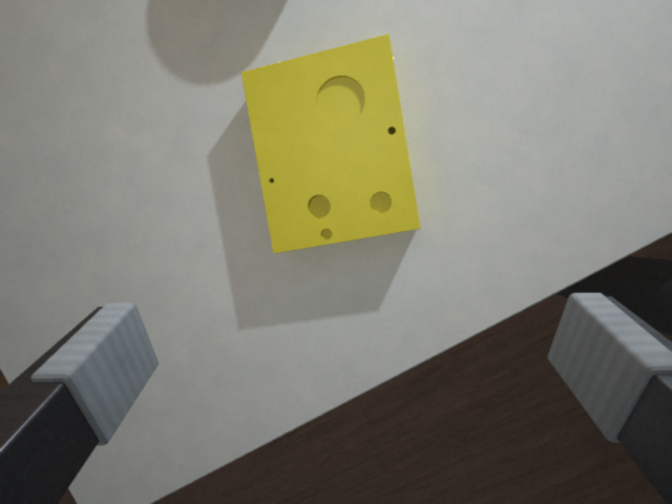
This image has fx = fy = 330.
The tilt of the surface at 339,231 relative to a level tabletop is 0 degrees.
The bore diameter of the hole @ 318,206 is 2.5cm.
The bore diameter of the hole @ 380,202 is 2.2cm.
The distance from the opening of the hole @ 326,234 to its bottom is 0.7cm.
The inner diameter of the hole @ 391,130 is 0.8cm.
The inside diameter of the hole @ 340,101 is 5.1cm.
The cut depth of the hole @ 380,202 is 0.7cm.
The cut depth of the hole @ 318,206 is 1.1cm.
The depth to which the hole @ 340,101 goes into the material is 0.4cm.
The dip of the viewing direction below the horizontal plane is 81 degrees.
